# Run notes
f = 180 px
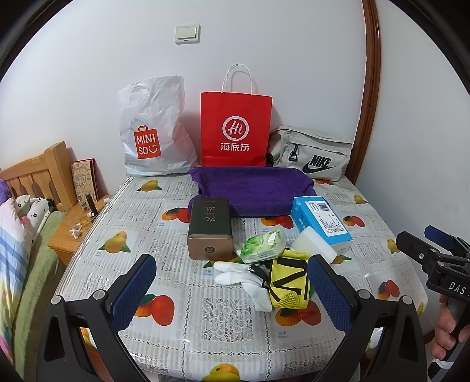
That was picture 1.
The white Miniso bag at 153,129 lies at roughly 0.452 m from the camera.
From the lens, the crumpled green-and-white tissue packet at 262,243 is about 0.295 m away.
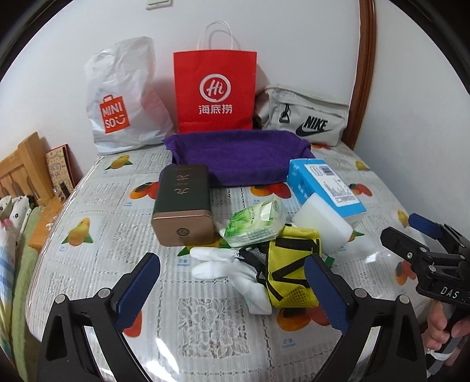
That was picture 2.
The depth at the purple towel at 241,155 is 0.441 m.
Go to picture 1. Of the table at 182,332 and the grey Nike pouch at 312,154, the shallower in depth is the table.
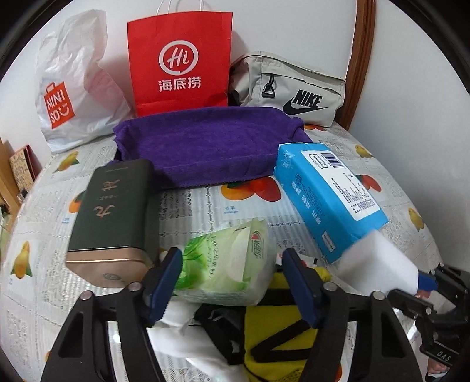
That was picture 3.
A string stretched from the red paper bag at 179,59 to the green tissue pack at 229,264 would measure 0.401 m.
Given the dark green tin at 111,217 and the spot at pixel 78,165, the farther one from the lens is the spot at pixel 78,165.
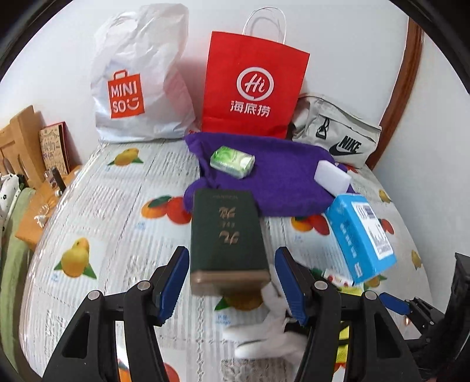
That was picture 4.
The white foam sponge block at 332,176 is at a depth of 0.336 m.
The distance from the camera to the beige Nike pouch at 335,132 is 0.420 m.
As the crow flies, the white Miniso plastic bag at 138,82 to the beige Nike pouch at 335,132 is 0.497 m.
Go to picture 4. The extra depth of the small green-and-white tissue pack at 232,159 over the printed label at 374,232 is 0.101 m.
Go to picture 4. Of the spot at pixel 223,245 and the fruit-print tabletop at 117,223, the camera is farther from the fruit-print tabletop at 117,223.
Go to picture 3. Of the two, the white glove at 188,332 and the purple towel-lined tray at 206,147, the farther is the purple towel-lined tray.
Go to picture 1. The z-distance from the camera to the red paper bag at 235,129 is 0.549 m.
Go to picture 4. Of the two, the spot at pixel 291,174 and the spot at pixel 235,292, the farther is the spot at pixel 291,174.
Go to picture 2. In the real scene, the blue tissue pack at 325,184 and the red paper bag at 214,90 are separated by 0.377 m, point to point.
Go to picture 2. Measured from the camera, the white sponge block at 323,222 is 0.214 m away.
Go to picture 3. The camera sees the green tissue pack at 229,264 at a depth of 0.101 m.
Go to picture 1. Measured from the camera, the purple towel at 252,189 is 0.539 m away.
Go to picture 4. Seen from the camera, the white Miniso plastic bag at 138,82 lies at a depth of 0.247 m.
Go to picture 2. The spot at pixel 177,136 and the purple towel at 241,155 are 0.179 m apart.
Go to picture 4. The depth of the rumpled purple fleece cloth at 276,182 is 0.352 m.
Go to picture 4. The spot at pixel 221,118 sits 0.411 m from the camera.
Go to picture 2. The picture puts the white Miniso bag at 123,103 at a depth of 0.333 m.
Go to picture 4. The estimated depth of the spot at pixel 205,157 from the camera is 0.337 m.
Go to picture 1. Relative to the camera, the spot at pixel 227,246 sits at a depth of 0.314 m.
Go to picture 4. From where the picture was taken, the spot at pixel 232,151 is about 0.346 m away.
